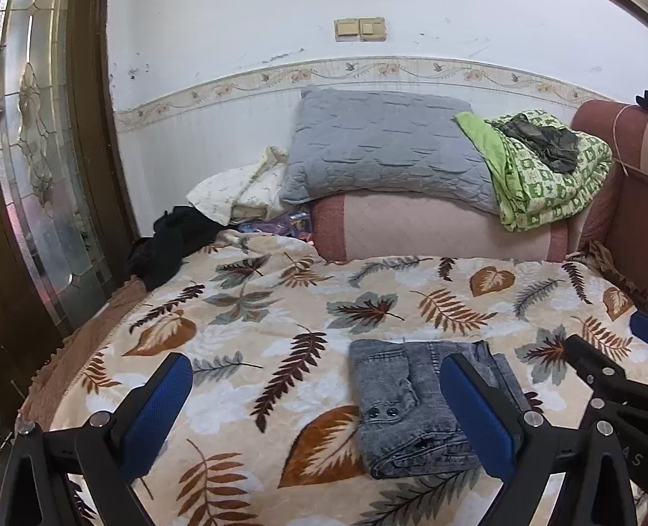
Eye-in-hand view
* **larger camera distance the spot at pixel [117, 248] or the spot at pixel [494, 88]:** the spot at pixel [117, 248]
* **farther of the spot at pixel [89, 348] and the spot at pixel [66, 209]:** the spot at pixel [66, 209]
* **camera depth of the spot at pixel [480, 120]:** 71.2 cm
